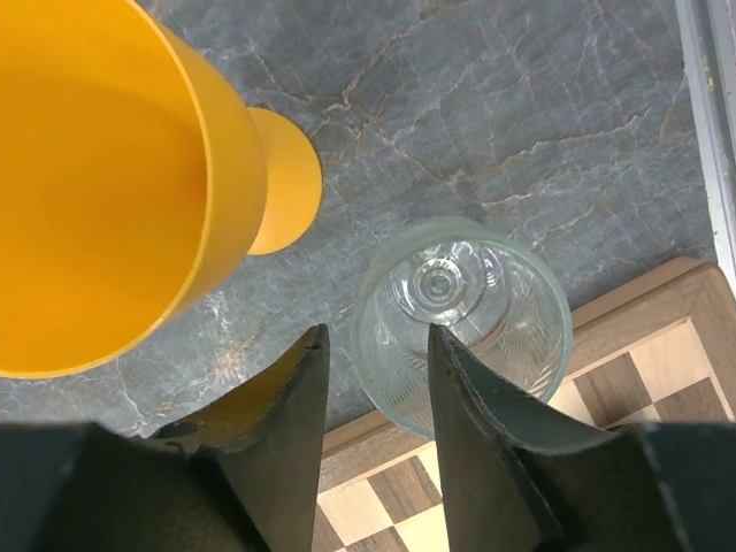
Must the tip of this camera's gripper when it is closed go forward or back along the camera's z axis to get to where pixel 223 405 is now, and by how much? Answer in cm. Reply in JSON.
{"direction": "back", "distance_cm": 6.1}

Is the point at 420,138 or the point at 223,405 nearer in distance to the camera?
the point at 223,405

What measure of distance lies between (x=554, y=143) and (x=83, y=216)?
209mm

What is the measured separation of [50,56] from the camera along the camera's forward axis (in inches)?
5.03

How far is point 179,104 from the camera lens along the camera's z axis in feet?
0.569

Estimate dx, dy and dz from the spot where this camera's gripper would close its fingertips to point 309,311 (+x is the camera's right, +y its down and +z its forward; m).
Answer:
(-0.034, 0.001, 0.119)

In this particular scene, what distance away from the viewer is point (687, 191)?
24.6 centimetres

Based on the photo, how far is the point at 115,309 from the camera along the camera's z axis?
135 millimetres

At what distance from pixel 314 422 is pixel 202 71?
0.080m

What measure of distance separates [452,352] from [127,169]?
12.7 cm

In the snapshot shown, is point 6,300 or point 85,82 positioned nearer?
point 6,300

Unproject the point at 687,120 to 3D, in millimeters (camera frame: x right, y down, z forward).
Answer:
(159, -77, 240)

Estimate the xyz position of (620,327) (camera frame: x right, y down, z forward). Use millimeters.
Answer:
(122, 25, 235)

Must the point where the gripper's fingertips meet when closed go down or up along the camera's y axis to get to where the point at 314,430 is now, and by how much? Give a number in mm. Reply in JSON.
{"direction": "down", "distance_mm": 18}

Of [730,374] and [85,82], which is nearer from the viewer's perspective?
[85,82]

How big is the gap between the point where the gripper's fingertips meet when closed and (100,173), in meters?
0.103

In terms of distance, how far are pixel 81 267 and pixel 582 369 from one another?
0.216m

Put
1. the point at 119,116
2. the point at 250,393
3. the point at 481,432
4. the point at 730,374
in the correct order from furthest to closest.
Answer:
the point at 730,374 > the point at 119,116 > the point at 250,393 > the point at 481,432

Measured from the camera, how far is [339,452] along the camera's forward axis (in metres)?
0.255

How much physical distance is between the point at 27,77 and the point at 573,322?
23.7 centimetres

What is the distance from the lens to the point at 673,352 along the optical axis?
23.5cm

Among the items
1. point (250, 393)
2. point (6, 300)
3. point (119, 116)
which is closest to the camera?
point (250, 393)

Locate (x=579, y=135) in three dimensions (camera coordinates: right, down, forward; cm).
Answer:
(10.6, -7.0, 24.4)

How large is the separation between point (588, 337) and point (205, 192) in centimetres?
18.7

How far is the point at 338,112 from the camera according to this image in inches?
9.83

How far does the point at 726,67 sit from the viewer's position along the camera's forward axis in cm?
27.6

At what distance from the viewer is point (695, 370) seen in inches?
9.30
